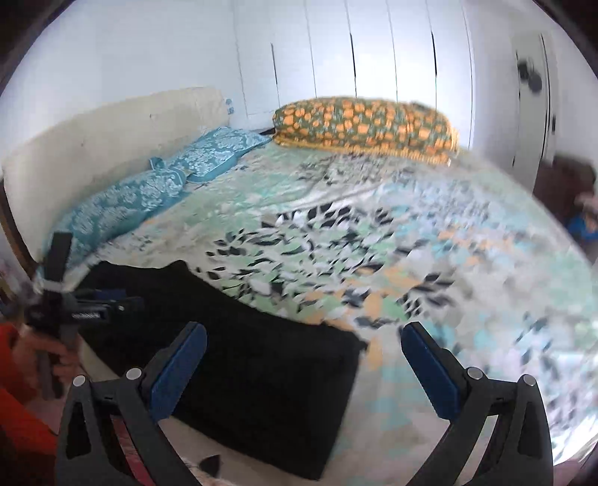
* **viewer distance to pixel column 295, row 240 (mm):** 470
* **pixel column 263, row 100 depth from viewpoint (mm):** 1850
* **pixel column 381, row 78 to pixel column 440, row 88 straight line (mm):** 558
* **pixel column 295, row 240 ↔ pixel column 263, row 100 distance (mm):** 2055
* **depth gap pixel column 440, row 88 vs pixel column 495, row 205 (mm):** 850
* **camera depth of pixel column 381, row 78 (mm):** 1515
